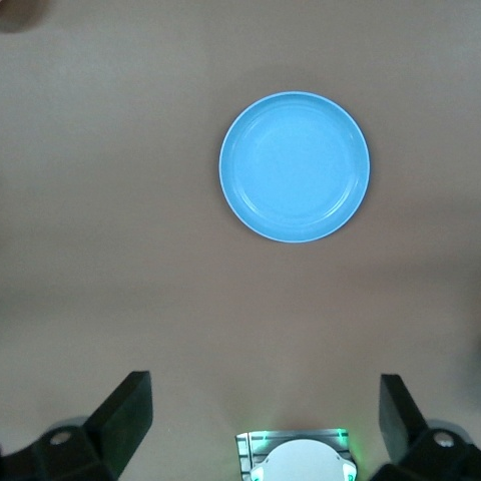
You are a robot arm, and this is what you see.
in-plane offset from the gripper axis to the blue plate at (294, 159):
Right by 1 centimeter, up by 13 centimeters
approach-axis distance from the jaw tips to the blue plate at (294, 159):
38 centimeters
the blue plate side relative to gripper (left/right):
Right
